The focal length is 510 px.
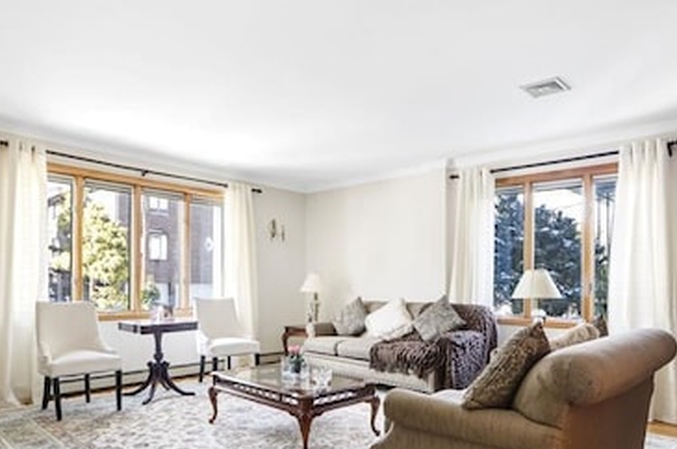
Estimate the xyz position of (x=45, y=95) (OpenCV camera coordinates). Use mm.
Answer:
(-2157, -927, 3983)

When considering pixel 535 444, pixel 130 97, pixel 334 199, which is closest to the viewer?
pixel 535 444

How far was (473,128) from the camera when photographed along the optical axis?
4.62m

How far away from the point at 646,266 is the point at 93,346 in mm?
4876

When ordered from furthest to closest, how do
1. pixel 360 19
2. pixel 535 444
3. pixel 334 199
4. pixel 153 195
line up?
pixel 334 199
pixel 153 195
pixel 360 19
pixel 535 444

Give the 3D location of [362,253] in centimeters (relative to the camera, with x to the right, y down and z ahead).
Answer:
(33, 40, 656)

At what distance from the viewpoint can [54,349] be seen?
4338 mm

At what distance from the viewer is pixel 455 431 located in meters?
1.93

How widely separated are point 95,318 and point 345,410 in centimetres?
244

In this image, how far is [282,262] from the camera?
7.06 metres

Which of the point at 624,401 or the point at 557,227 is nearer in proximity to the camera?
the point at 624,401

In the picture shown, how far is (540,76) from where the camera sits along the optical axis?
11.3ft

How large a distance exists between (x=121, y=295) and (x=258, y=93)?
2.94 metres

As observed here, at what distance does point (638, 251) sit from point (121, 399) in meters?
4.71

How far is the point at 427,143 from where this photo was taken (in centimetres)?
514

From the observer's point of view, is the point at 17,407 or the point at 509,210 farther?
the point at 509,210

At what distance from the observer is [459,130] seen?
15.4 feet

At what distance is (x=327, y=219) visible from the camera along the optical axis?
280 inches

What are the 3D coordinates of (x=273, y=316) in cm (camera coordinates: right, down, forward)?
(-87, 128, 684)

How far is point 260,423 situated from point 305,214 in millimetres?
3998

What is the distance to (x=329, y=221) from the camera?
23.2ft

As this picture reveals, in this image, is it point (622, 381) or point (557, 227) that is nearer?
point (622, 381)

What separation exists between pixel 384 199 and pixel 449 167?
1001 mm
